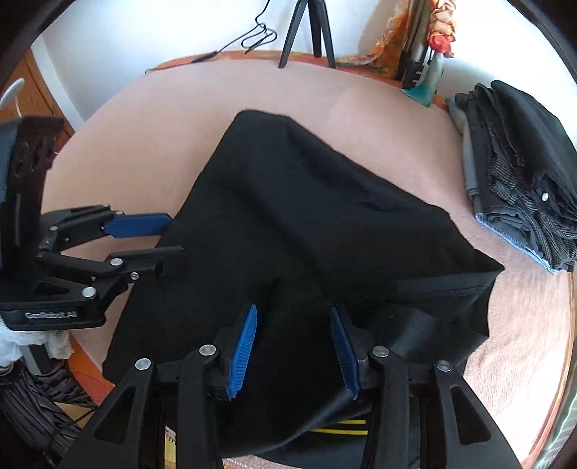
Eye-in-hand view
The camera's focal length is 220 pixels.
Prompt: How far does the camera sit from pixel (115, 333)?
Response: 109 millimeters

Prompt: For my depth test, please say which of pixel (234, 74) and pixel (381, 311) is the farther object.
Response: pixel (234, 74)

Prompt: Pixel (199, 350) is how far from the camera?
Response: 71 millimeters

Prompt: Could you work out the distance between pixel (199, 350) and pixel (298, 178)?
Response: 122 millimeters

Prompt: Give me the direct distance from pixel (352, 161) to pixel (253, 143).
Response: 75 millimeters

